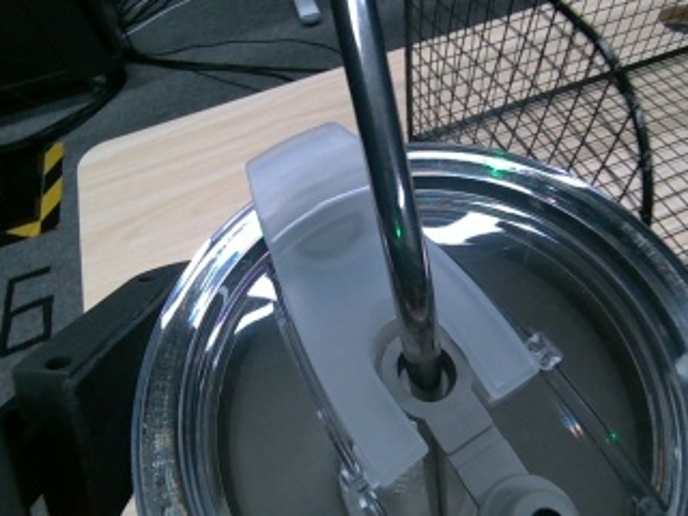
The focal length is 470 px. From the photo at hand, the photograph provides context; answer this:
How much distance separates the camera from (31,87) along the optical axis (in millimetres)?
1456

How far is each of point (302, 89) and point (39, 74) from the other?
138.5 centimetres

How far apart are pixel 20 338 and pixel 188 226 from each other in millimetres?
969

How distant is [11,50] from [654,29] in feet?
5.206

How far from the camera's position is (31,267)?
1.195 meters

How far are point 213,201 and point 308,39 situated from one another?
1.383 m

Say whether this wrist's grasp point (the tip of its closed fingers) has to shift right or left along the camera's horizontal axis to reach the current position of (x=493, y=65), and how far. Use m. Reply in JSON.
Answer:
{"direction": "right", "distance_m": 0.114}

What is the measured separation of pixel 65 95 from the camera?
1504 mm

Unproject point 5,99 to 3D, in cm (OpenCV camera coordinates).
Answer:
(-100.9, -47.3, 146.6)

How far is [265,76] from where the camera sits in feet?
4.853

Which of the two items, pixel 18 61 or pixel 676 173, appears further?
pixel 18 61

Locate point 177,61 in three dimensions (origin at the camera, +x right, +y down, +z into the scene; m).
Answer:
(-0.549, -0.654, 1.584)

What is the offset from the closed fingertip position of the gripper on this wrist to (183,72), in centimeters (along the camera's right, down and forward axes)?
(-53.5, -61.0, 143.5)

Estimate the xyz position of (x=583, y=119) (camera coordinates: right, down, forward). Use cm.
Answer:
(18.8, -10.9, 34.9)

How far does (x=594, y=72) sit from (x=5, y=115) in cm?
170.1

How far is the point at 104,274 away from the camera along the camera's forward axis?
0.334 m

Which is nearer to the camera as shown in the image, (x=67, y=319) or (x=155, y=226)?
(x=155, y=226)

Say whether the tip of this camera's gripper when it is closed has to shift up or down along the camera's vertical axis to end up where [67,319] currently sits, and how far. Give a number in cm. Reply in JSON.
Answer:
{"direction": "down", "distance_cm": 13.1}

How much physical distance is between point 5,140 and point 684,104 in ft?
5.601

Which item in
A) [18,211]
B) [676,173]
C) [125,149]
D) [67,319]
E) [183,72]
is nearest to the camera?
[676,173]

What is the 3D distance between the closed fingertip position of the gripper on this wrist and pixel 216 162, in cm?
30.4

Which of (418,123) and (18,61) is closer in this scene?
(418,123)

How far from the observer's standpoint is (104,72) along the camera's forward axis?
1.478 metres

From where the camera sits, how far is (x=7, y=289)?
116.9 cm

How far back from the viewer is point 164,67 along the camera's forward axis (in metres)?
1.574

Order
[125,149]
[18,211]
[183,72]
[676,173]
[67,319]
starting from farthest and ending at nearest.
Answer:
[183,72], [18,211], [67,319], [125,149], [676,173]

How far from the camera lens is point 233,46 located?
1.595 metres
